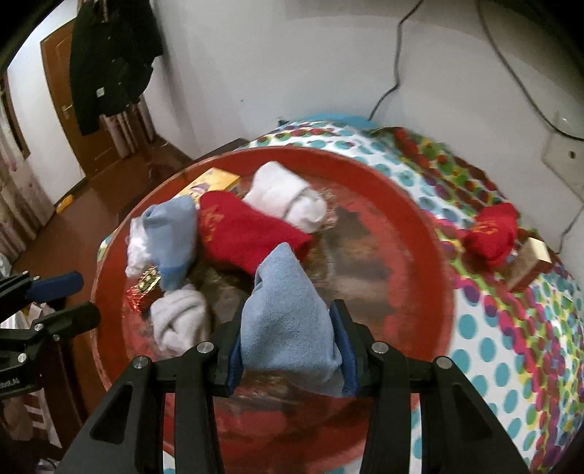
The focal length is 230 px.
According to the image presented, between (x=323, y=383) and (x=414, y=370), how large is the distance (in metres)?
0.041

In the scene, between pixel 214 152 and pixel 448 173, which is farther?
pixel 214 152

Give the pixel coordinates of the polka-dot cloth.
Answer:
(511, 328)

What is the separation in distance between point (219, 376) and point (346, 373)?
0.150 feet

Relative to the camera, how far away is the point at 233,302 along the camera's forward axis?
18.2cm

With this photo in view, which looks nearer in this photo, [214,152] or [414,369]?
[414,369]

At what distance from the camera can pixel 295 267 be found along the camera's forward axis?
9.3cm

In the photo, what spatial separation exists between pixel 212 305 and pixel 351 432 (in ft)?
0.481

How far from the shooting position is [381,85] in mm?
278

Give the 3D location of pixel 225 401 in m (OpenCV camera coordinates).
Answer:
(-0.048, 0.112, 0.130)

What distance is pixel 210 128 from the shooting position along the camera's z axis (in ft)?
2.820

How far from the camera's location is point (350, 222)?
0.229 m

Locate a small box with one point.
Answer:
(529, 262)

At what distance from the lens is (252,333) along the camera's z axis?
8.0cm

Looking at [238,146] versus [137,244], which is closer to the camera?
[137,244]

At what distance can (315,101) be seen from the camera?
0.401 metres

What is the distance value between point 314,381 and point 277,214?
14.1cm

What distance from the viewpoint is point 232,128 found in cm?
72.3

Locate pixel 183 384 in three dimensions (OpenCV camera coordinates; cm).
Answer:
(-3.4, 4.3, 5.5)
